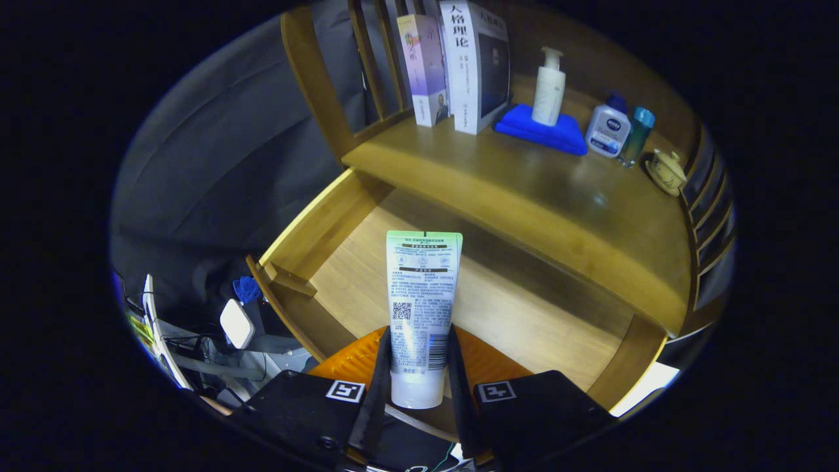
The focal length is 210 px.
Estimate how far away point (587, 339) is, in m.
0.202
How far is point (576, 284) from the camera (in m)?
0.246
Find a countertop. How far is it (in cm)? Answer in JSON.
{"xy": [524, 189], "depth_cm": 19.6}
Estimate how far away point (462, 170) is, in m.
0.221
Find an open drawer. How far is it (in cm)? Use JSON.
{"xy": [340, 263], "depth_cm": 31.3}
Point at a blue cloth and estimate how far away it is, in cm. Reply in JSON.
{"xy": [545, 134], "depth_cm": 22.1}
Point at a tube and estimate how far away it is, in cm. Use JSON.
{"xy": [421, 307], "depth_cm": 11.6}
